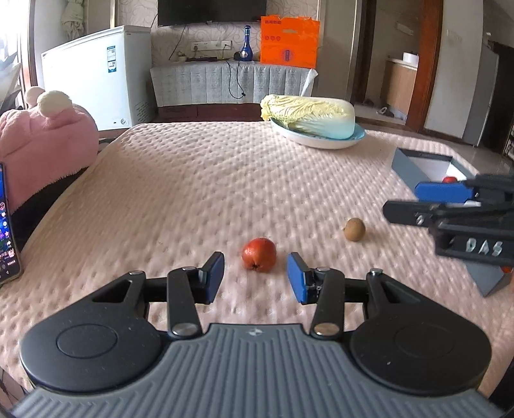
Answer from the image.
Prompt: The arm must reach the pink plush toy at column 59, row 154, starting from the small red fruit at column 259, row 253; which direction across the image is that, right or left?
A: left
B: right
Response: A: left

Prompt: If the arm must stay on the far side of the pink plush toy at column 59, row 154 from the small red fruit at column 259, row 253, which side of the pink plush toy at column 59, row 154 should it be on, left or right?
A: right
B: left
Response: B: left

